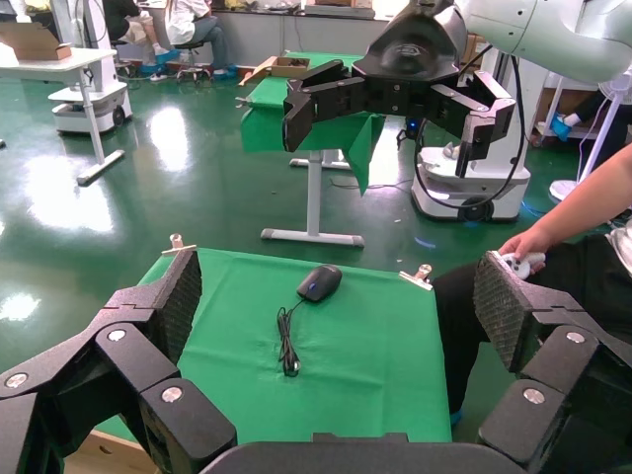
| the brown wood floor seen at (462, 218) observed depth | Can't see any brown wood floor. |
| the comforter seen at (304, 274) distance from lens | Not in this picture. |
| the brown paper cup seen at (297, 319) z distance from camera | Not found. |
| nearer of the point at (275, 420) and the point at (224, 338) | The point at (275, 420). |
| mouse (x, y) | (320, 283) |
